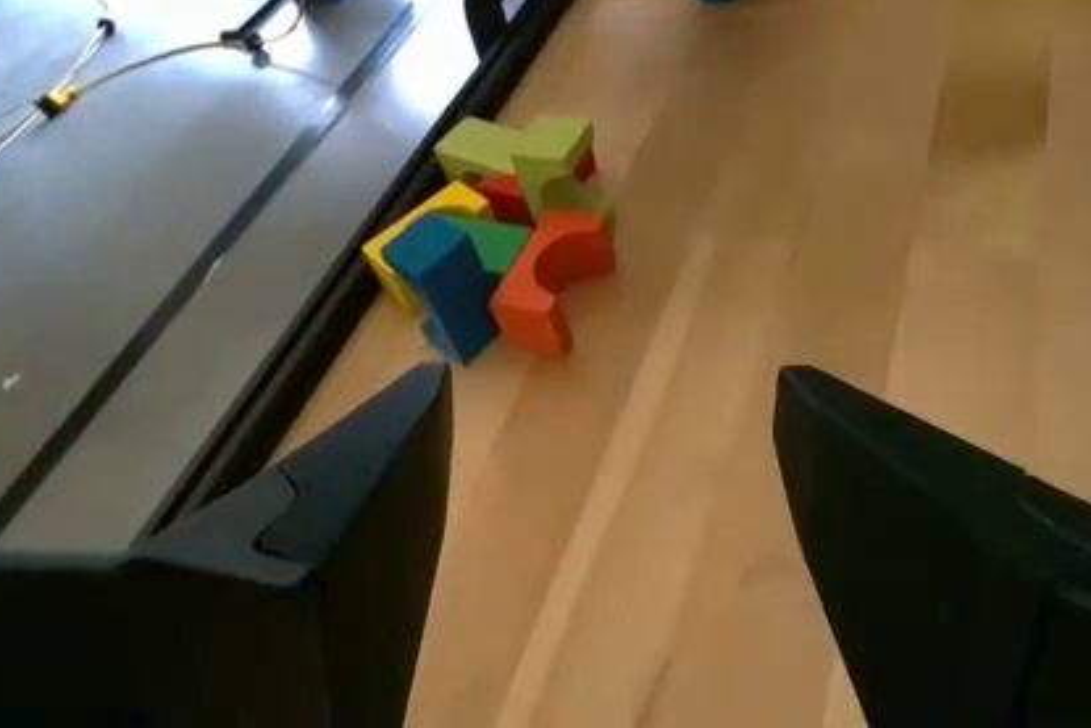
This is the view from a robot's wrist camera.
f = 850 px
**Need to know how long the blue block located at (429, 253) is before moving on. (Unit: centimeters)**
Based on the photo, the length of the blue block located at (429, 253) is estimated at 6.6 centimetres.

**Not the length, the width: how wide is the blue block located at (429, 253), in centimeters?**
A gripper closing on the blue block located at (429, 253) needs an opening of about 3.0 centimetres.

**depth of the green block located at (498, 237)
(Unit: centimeters)**
The camera is separated from the green block located at (498, 237) by 39.6 centimetres.

**Estimate the distance between the camera and the red block located at (569, 253). (Unit: centimeters)**
The range from the camera to the red block located at (569, 253) is 38.9 centimetres.

